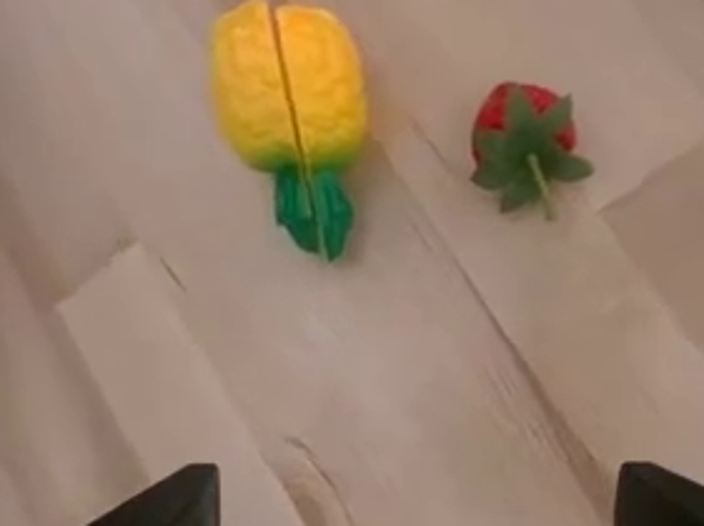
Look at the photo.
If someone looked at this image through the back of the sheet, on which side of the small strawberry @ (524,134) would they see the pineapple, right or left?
Right
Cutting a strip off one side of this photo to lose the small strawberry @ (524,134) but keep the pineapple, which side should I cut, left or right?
Right
